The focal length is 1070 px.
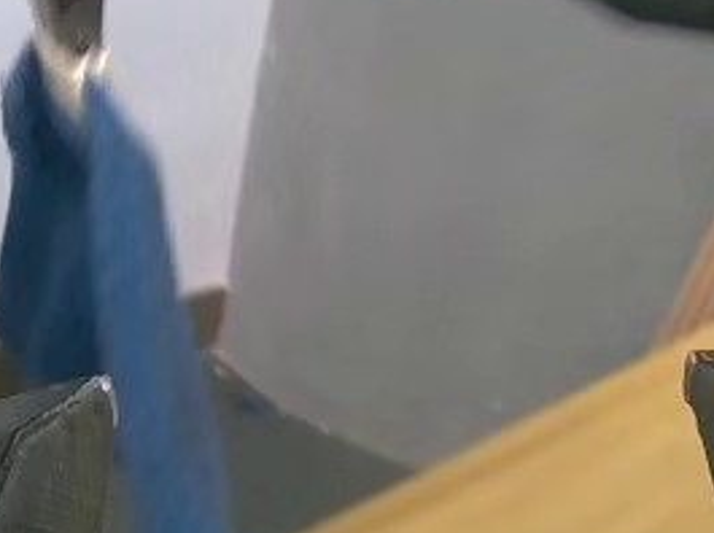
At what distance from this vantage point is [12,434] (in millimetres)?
81

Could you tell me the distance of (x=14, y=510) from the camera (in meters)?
0.074

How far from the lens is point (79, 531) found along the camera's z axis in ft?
0.299

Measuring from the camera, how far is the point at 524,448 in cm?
43.6

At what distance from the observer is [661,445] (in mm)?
452
